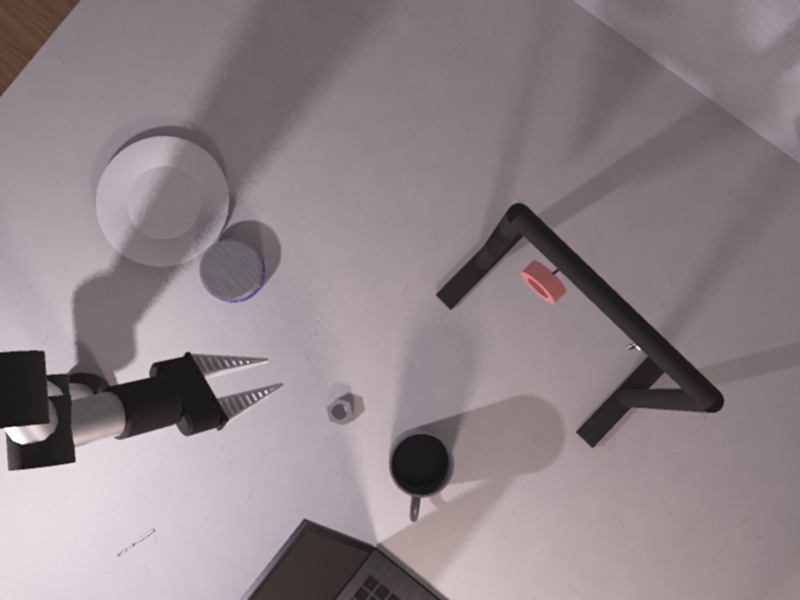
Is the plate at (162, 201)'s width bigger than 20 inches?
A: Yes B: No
B
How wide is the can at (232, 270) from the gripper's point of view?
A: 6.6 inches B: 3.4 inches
B
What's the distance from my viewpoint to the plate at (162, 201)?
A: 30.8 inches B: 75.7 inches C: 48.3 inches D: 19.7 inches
C
